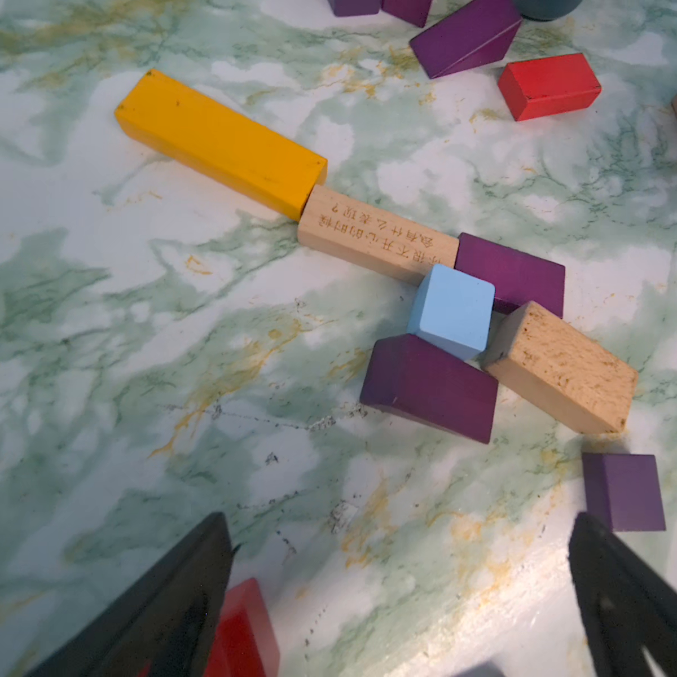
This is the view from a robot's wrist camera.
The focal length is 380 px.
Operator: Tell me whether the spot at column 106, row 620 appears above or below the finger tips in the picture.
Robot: below
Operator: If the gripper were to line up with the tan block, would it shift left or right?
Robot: right
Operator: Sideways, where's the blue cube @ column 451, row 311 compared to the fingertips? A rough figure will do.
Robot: right: 1 inch
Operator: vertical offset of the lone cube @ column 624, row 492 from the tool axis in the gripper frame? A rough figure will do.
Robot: down: 2 inches
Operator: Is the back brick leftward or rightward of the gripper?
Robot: right
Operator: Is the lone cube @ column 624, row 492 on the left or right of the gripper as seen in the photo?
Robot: right
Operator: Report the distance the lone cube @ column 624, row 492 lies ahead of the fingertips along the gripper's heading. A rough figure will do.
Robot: 2 inches
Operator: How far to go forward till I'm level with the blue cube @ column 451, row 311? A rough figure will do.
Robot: 3 inches
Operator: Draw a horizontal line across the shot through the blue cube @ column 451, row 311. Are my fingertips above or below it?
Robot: below
